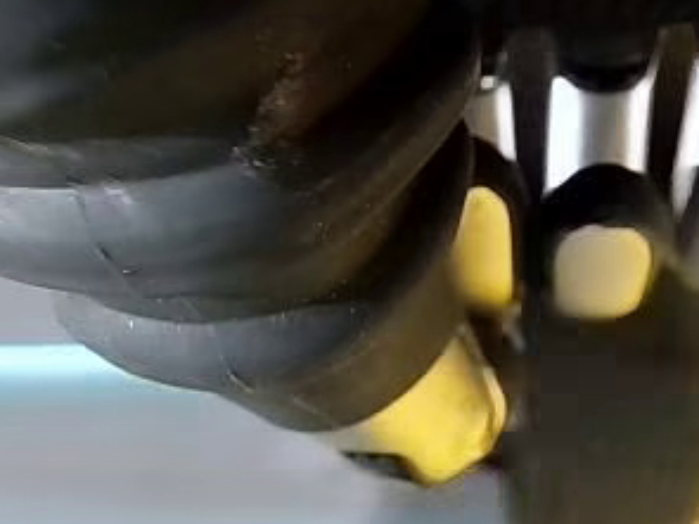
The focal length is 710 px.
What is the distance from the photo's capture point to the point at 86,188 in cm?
6.8

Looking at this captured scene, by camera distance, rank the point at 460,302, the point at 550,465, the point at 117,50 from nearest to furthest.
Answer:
the point at 117,50 < the point at 460,302 < the point at 550,465

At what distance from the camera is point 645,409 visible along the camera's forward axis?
0.462ft

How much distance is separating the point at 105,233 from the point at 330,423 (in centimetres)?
3.8

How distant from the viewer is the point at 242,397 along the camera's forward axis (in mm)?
84

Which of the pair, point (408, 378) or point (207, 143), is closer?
point (207, 143)

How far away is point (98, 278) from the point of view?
73 millimetres

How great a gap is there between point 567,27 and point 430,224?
34mm

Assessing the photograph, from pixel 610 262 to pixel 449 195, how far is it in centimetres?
4.7

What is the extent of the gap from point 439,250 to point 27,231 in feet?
0.138

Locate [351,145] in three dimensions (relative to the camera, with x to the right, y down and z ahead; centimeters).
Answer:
(0.0, -1.0, 6.5)

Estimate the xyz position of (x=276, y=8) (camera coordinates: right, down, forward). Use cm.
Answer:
(-0.5, -1.8, 5.4)

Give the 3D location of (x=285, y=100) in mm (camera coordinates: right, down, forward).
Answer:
(-5, -13, 60)

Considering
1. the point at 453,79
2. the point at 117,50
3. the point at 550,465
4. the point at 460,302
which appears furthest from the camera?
the point at 550,465

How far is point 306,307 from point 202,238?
0.050 feet

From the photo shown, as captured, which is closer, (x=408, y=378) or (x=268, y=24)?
(x=268, y=24)

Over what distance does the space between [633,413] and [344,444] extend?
0.235 feet

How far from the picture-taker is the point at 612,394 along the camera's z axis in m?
0.139

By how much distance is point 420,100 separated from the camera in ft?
0.225

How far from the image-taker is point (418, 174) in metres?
0.081

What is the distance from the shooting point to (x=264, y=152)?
6.3cm

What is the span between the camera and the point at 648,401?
13.9 cm
